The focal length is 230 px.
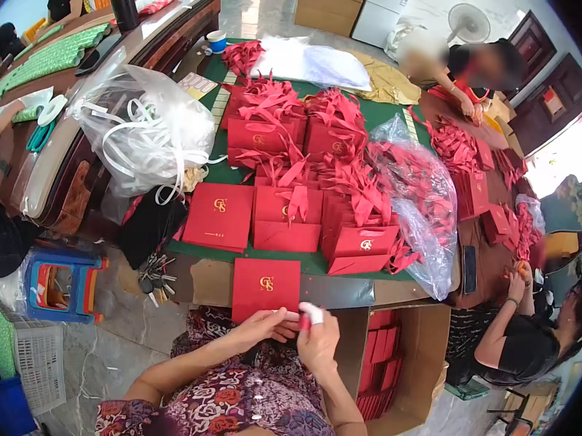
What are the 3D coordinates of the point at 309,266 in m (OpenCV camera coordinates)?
(0.041, 0.106, 0.487)

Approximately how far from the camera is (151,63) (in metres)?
0.36

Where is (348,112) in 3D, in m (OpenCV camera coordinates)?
(0.141, -0.251, 0.486)

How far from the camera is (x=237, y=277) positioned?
0.46 metres

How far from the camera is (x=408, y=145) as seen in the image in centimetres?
52.0

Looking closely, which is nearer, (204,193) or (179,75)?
(204,193)

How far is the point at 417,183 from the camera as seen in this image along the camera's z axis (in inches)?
19.60

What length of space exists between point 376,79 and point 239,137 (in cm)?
66.9

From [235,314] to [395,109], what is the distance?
861mm

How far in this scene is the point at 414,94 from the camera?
0.76m

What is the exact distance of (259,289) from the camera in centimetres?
45.2

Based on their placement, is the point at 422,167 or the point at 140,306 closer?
the point at 422,167

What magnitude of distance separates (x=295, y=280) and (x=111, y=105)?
53.8 cm

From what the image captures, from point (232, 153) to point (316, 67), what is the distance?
0.43 metres

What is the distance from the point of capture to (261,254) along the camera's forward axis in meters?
0.48

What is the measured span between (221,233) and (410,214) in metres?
0.42

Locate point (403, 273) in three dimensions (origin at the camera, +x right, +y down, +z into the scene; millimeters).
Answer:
(292, 142, 514)

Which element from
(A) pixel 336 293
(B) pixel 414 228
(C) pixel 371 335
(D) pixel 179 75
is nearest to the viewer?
(B) pixel 414 228

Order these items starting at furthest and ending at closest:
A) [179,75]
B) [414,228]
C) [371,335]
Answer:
1. [371,335]
2. [179,75]
3. [414,228]

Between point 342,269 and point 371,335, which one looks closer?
point 342,269

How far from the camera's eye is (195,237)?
44.8 centimetres

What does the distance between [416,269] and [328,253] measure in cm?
26.0

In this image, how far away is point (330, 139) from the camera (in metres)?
0.49
